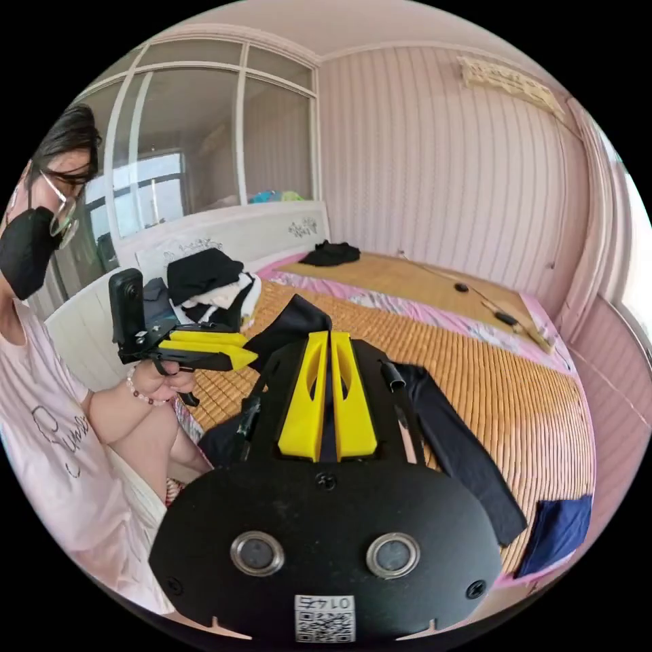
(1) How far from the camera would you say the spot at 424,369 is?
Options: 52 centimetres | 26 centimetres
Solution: 52 centimetres
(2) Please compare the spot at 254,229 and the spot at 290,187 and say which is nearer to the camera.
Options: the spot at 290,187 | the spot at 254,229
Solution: the spot at 254,229
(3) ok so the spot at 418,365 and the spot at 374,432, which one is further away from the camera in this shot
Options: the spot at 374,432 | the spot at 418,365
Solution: the spot at 418,365
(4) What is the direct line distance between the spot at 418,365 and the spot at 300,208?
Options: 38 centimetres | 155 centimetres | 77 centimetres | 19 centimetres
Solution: 155 centimetres
